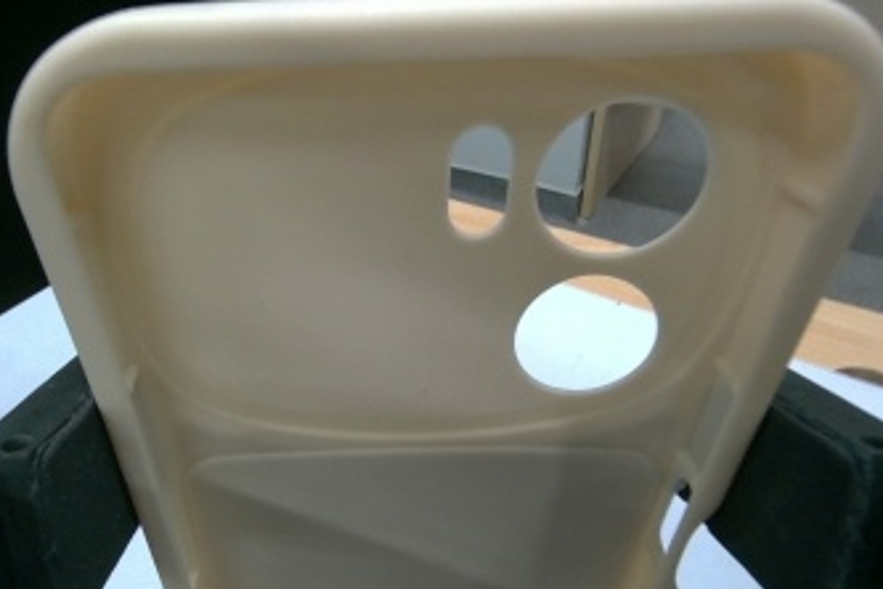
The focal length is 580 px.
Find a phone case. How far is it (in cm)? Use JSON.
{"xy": [436, 346], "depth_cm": 7.2}
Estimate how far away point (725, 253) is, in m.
0.067
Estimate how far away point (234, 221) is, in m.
0.065
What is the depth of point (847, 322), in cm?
38.0
